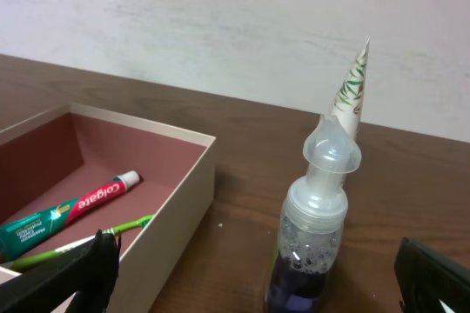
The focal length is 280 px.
Input: Sideways move to line up with the toothpaste at pixel (16, 237), please.
Output: left: 22.7 cm
Input: At what distance from the camera does the toothpaste at pixel (16, 237) appear?
Output: 26.4 cm
Input: Is the bottle at pixel (315, 203) within a radius of 10 cm around the gripper fingertips? Reply YES or NO.
Output: YES
